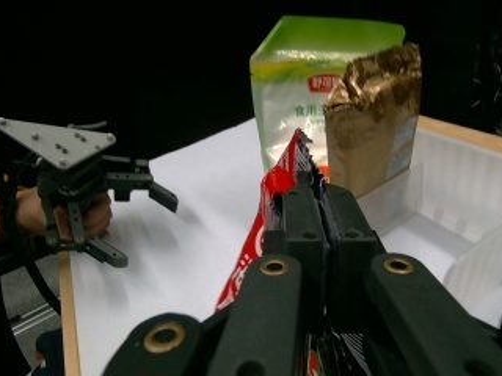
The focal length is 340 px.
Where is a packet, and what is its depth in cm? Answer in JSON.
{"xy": [374, 101], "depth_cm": 24.7}
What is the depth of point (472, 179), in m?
0.294
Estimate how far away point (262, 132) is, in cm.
34.9
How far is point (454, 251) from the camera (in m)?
0.315
